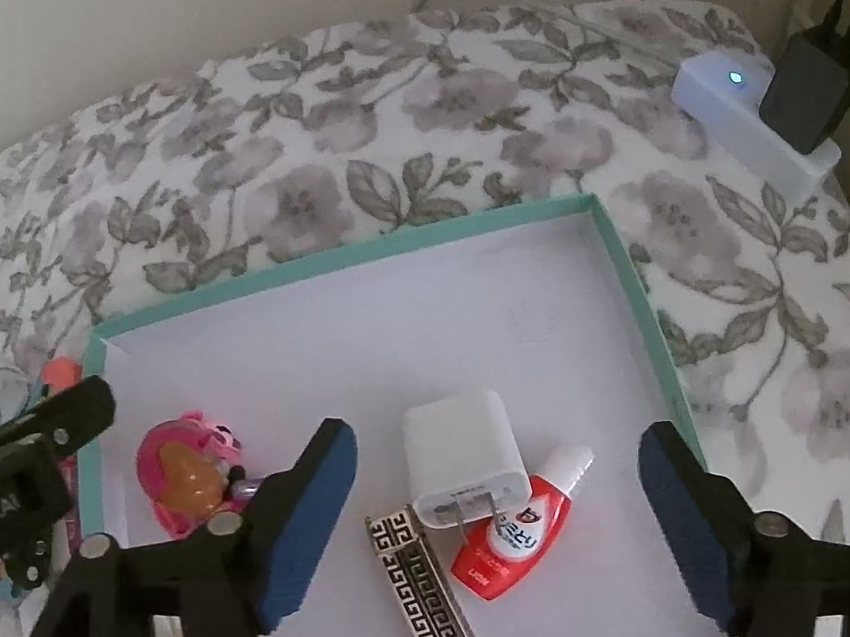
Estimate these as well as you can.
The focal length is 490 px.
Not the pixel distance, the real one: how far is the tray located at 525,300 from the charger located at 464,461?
9.2 centimetres

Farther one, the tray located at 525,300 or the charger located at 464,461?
The tray

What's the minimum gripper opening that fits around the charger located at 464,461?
3.9 centimetres

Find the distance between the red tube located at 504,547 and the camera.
16.4 centimetres

